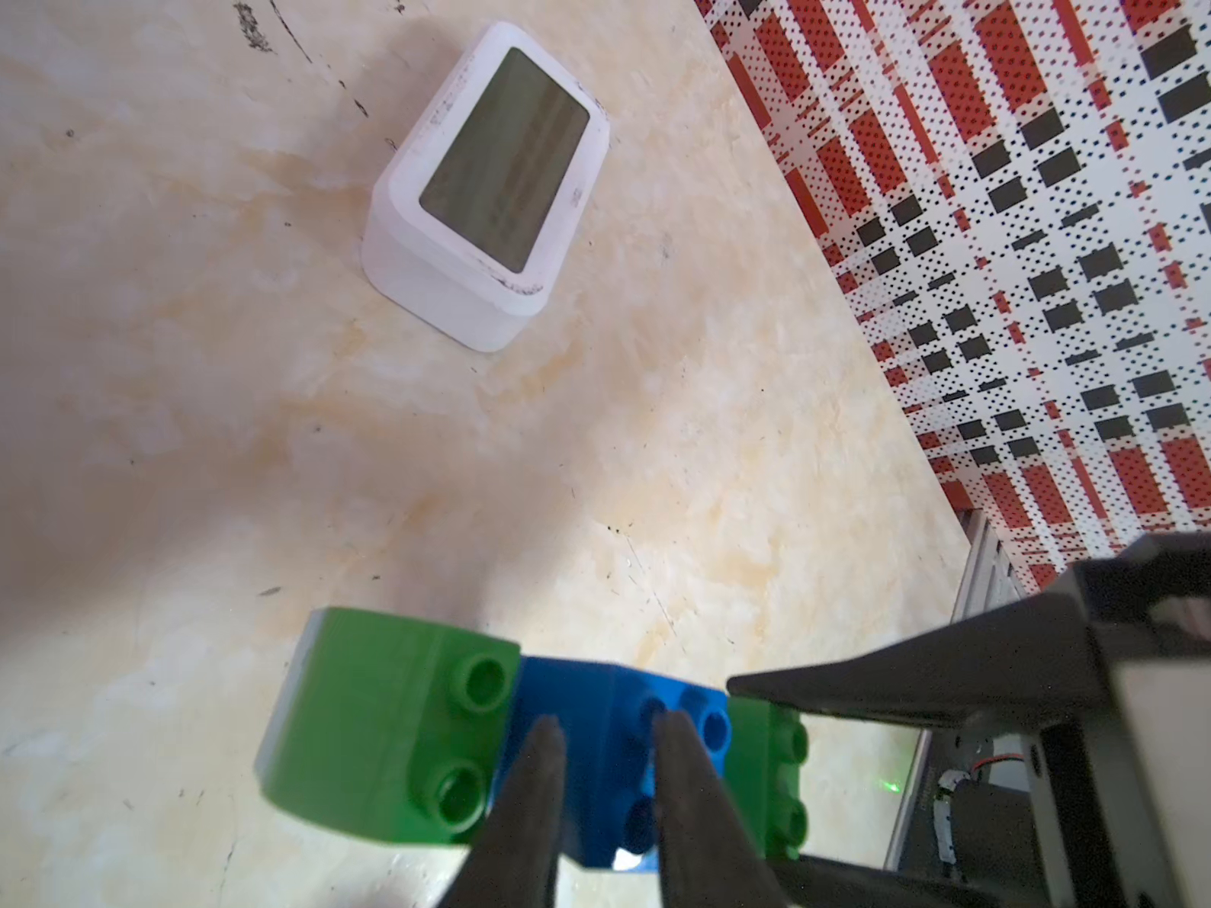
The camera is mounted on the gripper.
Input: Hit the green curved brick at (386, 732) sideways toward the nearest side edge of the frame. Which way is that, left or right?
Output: left
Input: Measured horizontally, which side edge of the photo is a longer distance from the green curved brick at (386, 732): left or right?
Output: right
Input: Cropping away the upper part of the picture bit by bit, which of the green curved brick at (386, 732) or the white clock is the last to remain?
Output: the green curved brick
